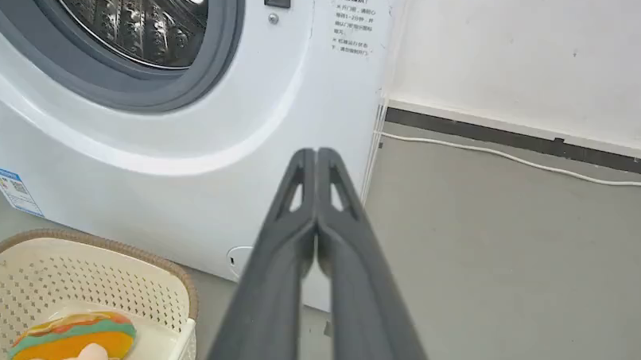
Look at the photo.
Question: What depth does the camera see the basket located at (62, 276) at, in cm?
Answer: 56.7

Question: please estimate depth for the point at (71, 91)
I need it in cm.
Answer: 46.1

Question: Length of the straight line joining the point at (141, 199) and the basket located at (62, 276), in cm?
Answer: 17.5

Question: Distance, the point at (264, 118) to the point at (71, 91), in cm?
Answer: 26.3

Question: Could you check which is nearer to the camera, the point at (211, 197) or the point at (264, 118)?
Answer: point at (264, 118)

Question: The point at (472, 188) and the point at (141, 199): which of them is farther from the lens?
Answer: point at (472, 188)

